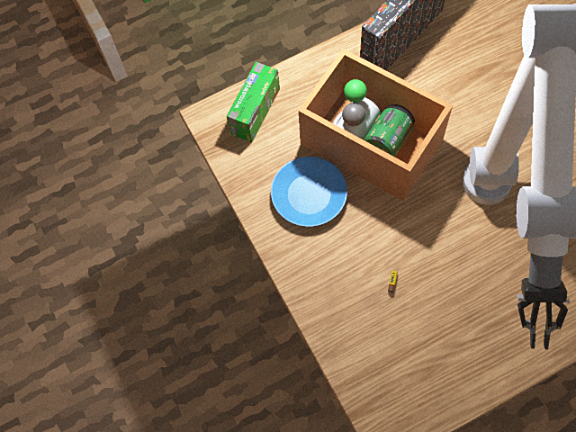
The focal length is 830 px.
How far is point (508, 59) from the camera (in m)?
2.164
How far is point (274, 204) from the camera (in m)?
2.009
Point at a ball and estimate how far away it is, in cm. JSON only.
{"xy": [354, 114], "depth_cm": 196.3}
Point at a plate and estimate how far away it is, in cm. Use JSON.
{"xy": [309, 191], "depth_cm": 204.1}
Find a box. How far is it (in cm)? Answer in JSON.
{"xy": [253, 102], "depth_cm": 203.9}
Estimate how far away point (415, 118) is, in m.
2.051
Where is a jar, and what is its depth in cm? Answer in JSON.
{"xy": [391, 129], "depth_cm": 199.0}
